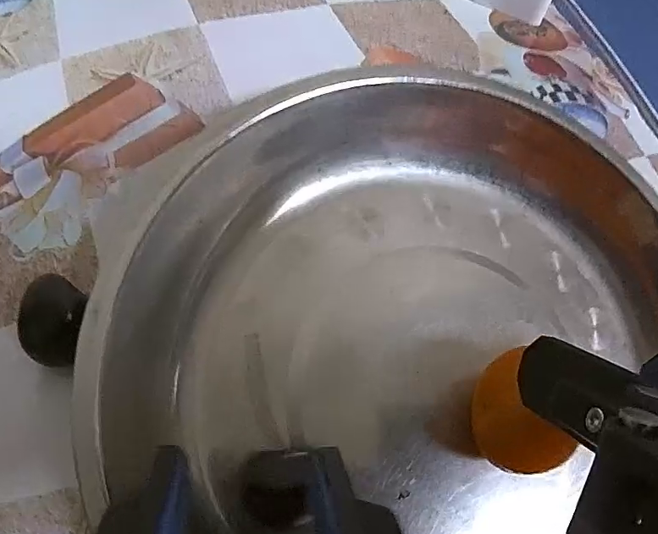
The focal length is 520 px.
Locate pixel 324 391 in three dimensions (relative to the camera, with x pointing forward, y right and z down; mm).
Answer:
(166, -1, 40)

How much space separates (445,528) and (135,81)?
0.214m

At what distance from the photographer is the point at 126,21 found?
22.1 centimetres

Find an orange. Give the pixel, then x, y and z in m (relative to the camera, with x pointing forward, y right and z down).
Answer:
(507, 421), at (0.144, 0.054, 0.044)

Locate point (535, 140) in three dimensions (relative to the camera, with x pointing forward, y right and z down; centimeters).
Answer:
(19.6, 8.5, -5.2)

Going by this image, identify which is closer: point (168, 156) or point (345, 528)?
point (345, 528)

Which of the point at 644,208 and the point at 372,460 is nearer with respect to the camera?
the point at 372,460

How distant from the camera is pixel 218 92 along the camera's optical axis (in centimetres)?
20.8

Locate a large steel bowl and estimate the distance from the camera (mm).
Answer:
(403,134), 195 mm

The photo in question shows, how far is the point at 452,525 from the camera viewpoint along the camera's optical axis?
15.6cm

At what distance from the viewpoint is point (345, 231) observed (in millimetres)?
189

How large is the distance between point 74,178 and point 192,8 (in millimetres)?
110

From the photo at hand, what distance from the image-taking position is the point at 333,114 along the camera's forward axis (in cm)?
18.1

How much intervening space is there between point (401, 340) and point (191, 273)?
0.075 m

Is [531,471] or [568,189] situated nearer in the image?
[531,471]

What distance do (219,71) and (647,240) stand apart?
0.636ft

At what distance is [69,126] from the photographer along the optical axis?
0.193m

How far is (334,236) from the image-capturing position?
0.616ft

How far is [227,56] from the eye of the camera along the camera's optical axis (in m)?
0.218

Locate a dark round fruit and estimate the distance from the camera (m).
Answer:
(273, 489), 0.137 m
